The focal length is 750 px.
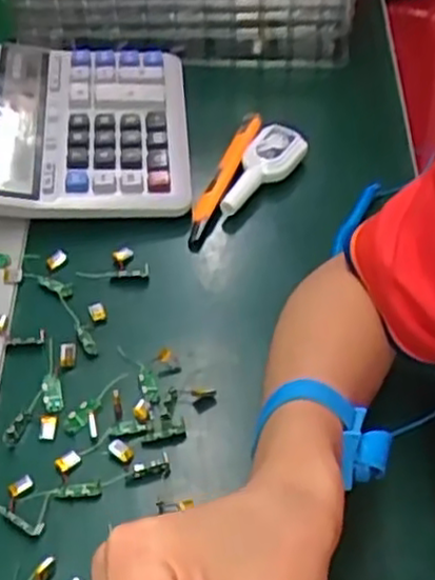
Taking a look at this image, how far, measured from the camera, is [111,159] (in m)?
0.583

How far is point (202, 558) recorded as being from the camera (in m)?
0.217

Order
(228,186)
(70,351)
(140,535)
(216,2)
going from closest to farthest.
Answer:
(140,535) → (70,351) → (228,186) → (216,2)

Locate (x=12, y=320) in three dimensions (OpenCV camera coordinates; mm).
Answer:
(-144, 23, 522)

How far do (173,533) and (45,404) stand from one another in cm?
27.0

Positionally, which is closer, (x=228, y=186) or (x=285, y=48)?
(x=228, y=186)

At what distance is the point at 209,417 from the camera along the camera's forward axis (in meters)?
0.476

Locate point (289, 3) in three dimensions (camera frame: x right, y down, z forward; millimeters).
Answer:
(57, -229, 666)

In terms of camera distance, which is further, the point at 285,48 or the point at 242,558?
the point at 285,48

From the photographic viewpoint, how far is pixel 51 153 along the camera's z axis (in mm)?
584

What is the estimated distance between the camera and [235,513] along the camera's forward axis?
0.237 metres

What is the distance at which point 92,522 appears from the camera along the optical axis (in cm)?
42.4

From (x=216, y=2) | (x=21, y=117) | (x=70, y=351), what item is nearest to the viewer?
(x=70, y=351)

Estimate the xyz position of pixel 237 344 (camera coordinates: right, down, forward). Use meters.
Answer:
(0.013, 0.039, 0.510)

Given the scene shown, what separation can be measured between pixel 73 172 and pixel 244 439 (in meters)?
0.241

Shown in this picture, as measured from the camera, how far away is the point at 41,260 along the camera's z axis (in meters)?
0.551

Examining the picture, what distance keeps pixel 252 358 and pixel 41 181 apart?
0.206m

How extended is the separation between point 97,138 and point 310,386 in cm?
33.6

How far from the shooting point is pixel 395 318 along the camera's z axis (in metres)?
0.392

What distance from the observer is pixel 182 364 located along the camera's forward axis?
498 mm

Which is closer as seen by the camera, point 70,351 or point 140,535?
point 140,535

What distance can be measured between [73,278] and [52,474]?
0.153 metres

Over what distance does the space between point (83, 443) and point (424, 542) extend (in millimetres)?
211
